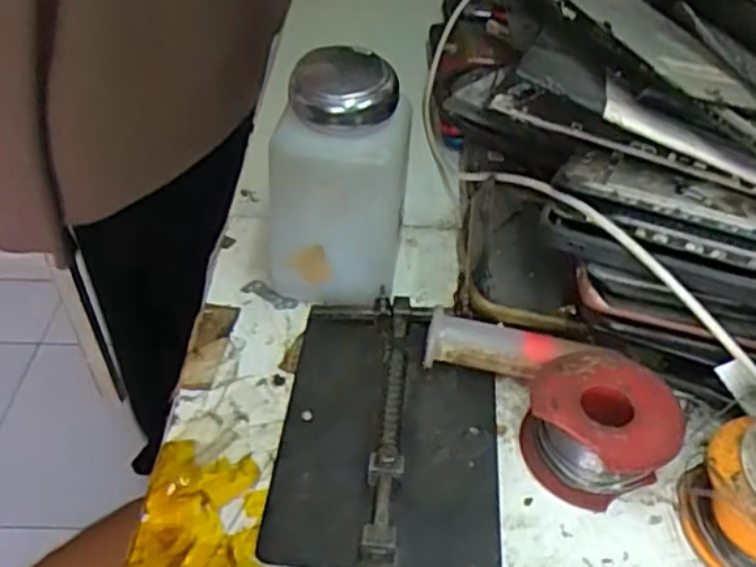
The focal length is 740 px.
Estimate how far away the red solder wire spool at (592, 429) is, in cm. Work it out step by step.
Edges: (520, 429), (685, 429)
Physical span ≈ 6.0 cm
Span in pixels = 685 − 520 = 165 px
Depth = focal length × physical span / span in pixels = 740 × 6.0 / 165 = 26.9 cm
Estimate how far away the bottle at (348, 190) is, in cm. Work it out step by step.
Edges: (348, 46), (325, 304)
Physical span ≈ 10.7 cm
Span in pixels = √((348 − 325)² + (304 − 46)²) = 259 px
Depth = focal length × physical span / span in pixels = 740 × 10.7 / 259 = 30.6 cm
